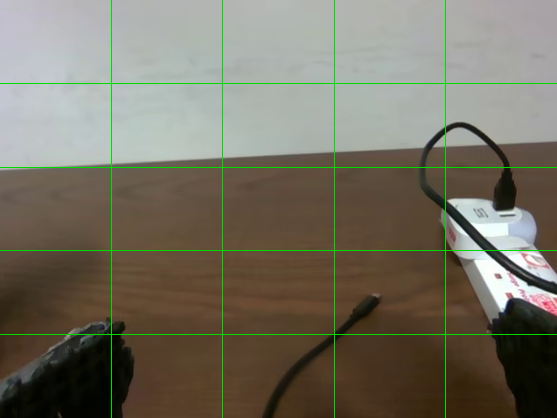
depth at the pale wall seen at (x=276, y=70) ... 55.3 centimetres
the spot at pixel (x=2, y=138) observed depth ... 67.0 centimetres
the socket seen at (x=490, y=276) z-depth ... 29.3 centimetres
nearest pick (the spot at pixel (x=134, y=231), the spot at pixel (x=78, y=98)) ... The spot at pixel (x=134, y=231)
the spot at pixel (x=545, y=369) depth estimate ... 7.5 centimetres
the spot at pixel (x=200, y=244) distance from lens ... 42.6 centimetres
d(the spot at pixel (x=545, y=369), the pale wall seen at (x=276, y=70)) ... 53.7 centimetres
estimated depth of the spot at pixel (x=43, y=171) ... 67.1 centimetres
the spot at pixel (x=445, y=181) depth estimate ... 48.5 centimetres
